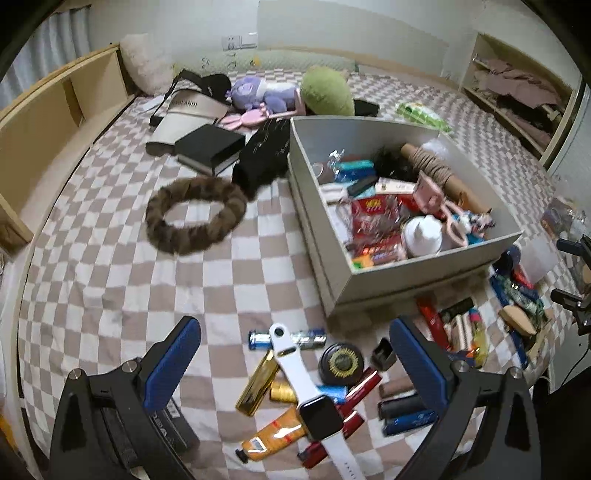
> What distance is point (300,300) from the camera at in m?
~0.274 m
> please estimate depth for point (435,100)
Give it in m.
~0.778 m
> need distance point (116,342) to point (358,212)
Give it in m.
~0.343 m
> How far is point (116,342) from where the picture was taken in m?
~0.202 m
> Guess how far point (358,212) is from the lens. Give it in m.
~0.261 m
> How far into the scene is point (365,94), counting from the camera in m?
~0.689 m
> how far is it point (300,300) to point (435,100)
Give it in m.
~1.198 m
